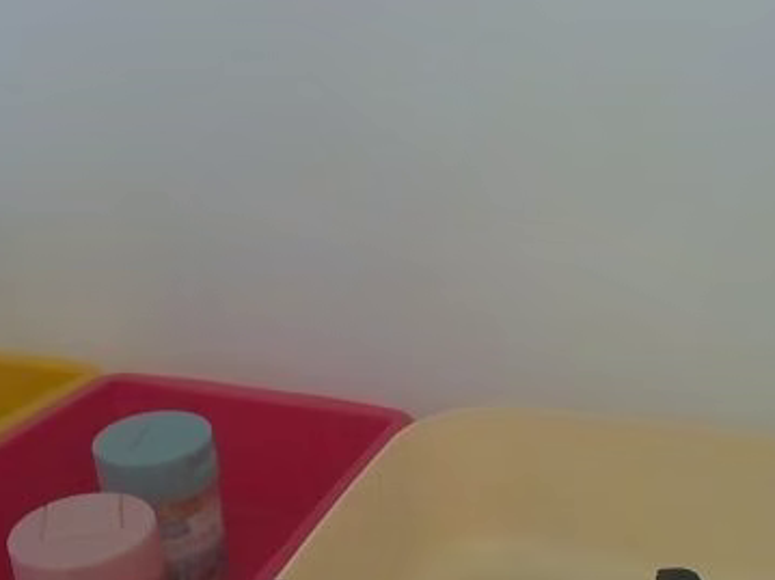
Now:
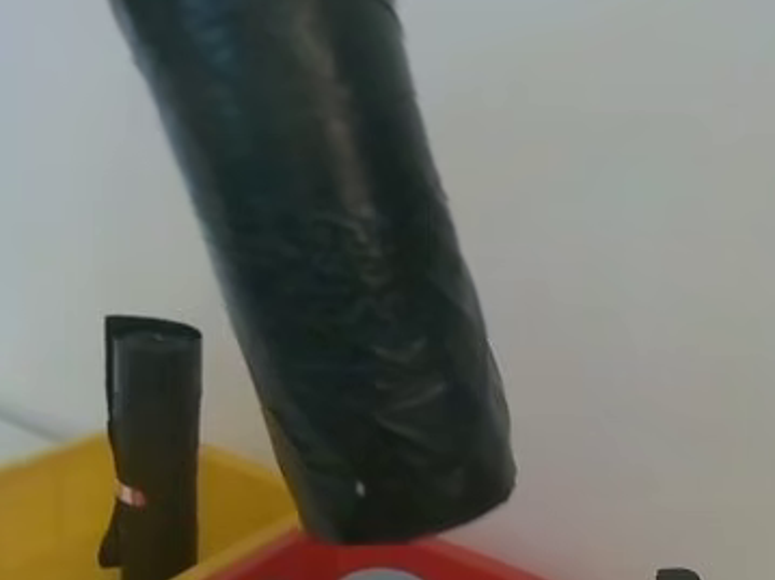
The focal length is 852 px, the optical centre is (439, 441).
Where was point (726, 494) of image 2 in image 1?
[505, 272]
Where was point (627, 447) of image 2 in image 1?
[397, 245]
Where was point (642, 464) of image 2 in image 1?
[416, 260]
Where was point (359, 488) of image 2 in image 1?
moved
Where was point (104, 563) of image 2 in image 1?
out of view
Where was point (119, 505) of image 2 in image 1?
out of view
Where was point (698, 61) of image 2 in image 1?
out of view
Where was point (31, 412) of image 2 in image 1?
out of view
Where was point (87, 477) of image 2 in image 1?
out of view
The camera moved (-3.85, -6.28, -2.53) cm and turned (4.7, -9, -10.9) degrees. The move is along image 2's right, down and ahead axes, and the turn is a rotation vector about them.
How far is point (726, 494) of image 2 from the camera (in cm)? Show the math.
In image 1: (505, 272)
Lens distortion: small
With the camera's turn undone = (505, 272) rotated by (-4.7, 9, 10.9) degrees = (665, 368)
Disparity in y = 368 − 494 = -126 px
Pixels from centre = 368 − 441 = -73 px
Depth = (focal length × move down − pixels from centre × move ahead) / disparity = (852 × (-6.28) − (-73) × (-2.53)) / (-126) = (-5350.56 − 184.69) / (-126) = -5535.25 / (-126) = 43.9 cm
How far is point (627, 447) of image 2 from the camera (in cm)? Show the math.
In image 1: (397, 245)
Lens distortion: small
With the camera's turn undone = (397, 245) rotated by (-4.7, 9, 10.9) degrees = (561, 324)
Disparity in y = 324 − 447 = -123 px
Pixels from centre = 324 − 441 = -117 px
Depth = (focal length × move down − pixels from centre × move ahead) / disparity = (852 × (-6.28) − (-117) × (-2.53)) / (-123) = (-5350.56 − 296.01) / (-123) = -5646.57 / (-123) = 45.9 cm
